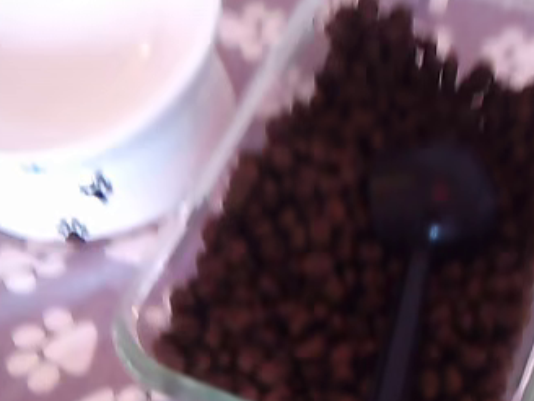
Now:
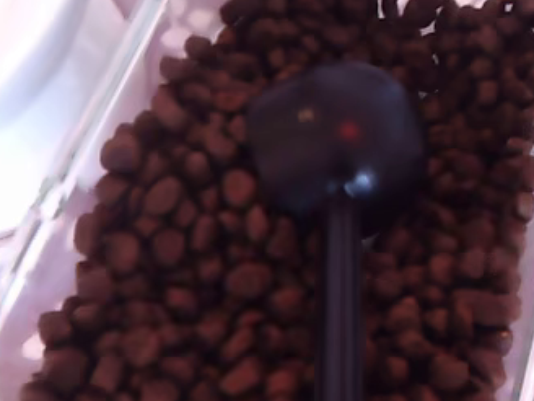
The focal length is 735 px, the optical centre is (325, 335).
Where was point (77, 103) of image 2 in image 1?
[193, 134]
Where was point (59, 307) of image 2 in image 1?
[185, 284]
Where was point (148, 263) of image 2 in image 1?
[252, 259]
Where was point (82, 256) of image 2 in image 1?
[204, 250]
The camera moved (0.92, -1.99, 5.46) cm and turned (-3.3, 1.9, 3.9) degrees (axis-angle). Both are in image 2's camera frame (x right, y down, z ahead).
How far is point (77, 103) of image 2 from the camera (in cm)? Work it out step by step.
Same point in image 1: (193, 134)
Lens distortion: small
Without the rotation = (193, 134) rotated by (3.3, -1.9, -3.9) degrees = (150, 97)
Disparity in x = 150 - 77 = 73 px
Pixels from centre = 150 - 325 = -175 px
Depth = (focal length · move right - pixels from centre · move ahead) / disparity = (735 · 0.92 - (-175) · 5.46) / 73 = (676.2 - (-955.5)) / 73 = 1631.7 / 73 = 22.4 cm
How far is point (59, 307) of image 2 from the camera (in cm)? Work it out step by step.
Same point in image 1: (185, 284)
Lens distortion: small
Without the rotation = (185, 284) rotated by (3.3, -1.9, -3.9) degrees = (154, 251)
Disparity in x = 154 - 59 = 95 px
Pixels from centre = 154 - 325 = -171 px
Depth = (focal length · move right - pixels from centre · move ahead) / disparity = (735 · 0.92 - (-171) · 5.46) / 95 = (676.2 - (-933.66)) / 95 = 1609.86 / 95 = 16.9 cm
